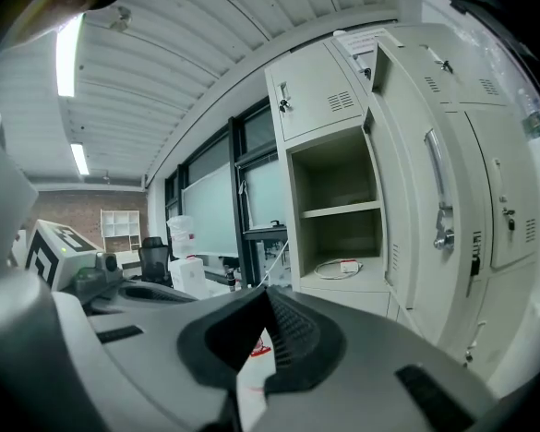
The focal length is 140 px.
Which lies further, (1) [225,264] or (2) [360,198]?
(1) [225,264]

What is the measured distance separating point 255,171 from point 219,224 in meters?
0.90

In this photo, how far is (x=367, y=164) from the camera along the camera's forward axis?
1.713 feet

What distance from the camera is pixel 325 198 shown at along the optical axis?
0.77m

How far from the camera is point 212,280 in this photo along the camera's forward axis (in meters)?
1.94

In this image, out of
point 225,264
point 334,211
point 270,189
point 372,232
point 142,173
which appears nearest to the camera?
point 334,211

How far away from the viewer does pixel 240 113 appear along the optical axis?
1.63 m

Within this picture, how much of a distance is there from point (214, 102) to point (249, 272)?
2160 millimetres

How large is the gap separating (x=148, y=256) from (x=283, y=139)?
246.7 cm

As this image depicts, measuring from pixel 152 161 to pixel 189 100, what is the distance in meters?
2.12

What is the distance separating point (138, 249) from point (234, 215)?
169.7 centimetres

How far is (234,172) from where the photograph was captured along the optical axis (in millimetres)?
1592

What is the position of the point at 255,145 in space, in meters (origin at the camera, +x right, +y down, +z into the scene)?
(-0.179, -0.877, 1.625)

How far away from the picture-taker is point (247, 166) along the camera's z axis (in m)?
1.55

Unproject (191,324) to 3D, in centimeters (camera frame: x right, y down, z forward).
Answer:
(-3.3, 4.6, 4.5)

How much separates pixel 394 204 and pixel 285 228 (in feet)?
3.37

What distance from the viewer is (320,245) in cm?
78.4

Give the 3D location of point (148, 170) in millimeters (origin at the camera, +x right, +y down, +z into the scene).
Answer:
(-3316, -1278, 2988)

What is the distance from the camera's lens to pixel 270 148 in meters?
1.29

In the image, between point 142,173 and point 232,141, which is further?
point 142,173

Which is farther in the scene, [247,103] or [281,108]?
[247,103]

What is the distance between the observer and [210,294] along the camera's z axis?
57.80 inches

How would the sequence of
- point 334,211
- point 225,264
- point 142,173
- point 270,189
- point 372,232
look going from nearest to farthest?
point 334,211 < point 372,232 < point 270,189 < point 225,264 < point 142,173
